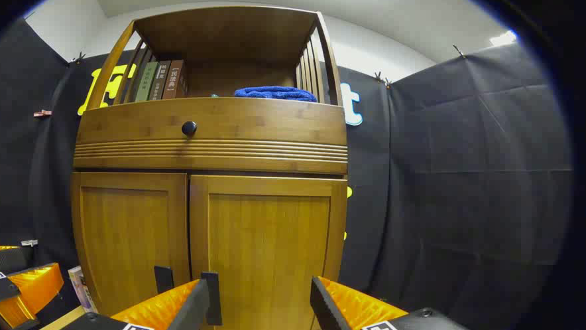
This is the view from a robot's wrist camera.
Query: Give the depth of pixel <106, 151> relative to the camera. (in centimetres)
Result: 27.3 cm.
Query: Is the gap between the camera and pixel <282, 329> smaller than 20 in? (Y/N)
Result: Y.
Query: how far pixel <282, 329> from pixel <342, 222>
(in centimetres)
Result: 28.0 cm.
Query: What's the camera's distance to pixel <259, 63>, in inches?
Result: 30.7 in.
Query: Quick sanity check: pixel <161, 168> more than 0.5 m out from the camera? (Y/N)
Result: N.
